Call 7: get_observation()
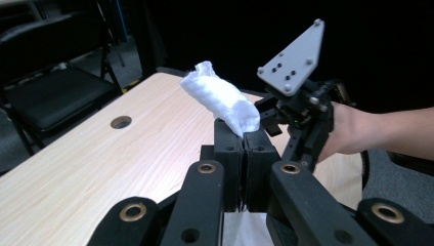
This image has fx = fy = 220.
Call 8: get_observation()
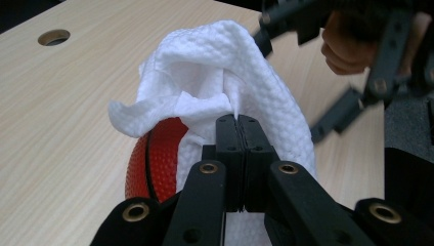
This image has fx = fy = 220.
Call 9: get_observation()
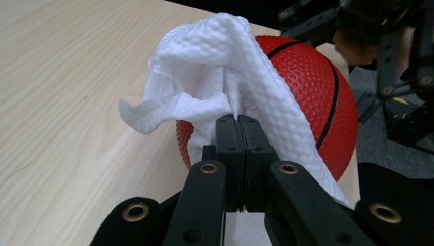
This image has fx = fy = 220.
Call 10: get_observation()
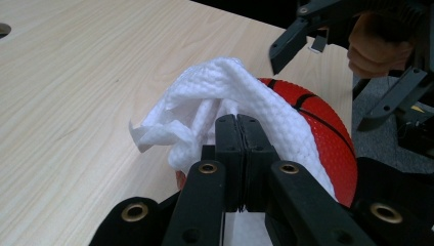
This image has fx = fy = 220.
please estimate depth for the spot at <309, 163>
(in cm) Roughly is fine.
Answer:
9 cm
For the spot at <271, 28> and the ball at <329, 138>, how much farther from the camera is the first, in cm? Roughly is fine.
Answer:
29 cm
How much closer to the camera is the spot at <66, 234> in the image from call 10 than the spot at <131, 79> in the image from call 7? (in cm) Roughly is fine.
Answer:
190 cm
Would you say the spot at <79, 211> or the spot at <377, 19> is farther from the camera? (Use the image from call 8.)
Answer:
the spot at <79, 211>
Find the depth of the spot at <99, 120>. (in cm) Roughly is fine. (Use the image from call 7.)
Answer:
54 cm
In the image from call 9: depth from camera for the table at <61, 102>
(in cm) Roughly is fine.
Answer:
24 cm
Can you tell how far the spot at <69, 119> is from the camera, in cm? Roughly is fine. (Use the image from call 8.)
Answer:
27 cm
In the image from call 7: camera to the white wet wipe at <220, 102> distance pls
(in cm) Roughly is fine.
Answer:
10 cm
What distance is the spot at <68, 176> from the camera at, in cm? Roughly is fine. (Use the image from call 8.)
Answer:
23 cm
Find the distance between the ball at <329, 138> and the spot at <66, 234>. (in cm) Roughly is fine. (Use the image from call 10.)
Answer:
21 cm
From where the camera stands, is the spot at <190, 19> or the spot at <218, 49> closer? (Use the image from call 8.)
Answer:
the spot at <218, 49>
